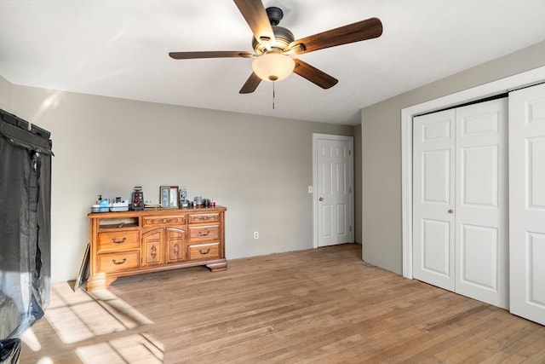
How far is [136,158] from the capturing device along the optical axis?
11.7ft

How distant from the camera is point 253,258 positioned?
4141 millimetres

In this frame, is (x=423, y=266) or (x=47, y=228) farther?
(x=423, y=266)

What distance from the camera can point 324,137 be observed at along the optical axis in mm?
4852

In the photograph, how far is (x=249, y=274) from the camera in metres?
3.44

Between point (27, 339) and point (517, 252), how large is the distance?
4.13 meters

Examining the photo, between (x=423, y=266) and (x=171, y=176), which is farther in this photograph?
(x=171, y=176)

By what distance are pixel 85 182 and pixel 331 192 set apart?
12.7 feet

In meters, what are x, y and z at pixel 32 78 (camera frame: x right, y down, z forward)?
(-2.60, -1.12, 2.81)

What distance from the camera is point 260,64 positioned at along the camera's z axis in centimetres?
161

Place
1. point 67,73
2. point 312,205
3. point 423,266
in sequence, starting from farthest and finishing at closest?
point 312,205, point 423,266, point 67,73

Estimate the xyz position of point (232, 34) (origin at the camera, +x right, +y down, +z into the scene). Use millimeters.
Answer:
(-311, -1134, 1994)

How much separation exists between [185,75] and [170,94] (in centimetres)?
67

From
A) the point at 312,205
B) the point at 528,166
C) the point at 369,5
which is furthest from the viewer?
the point at 312,205

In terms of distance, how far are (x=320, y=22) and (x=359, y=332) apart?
240cm

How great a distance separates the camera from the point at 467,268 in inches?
108

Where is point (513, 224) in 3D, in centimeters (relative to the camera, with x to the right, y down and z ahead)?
(218, 39, 235)

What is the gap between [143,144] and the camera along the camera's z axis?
3.60 meters

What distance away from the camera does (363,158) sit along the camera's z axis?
13.0 feet

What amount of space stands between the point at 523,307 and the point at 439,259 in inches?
31.3

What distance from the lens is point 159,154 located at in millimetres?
3684

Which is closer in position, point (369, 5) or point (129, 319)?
point (369, 5)

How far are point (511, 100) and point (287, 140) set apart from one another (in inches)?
115
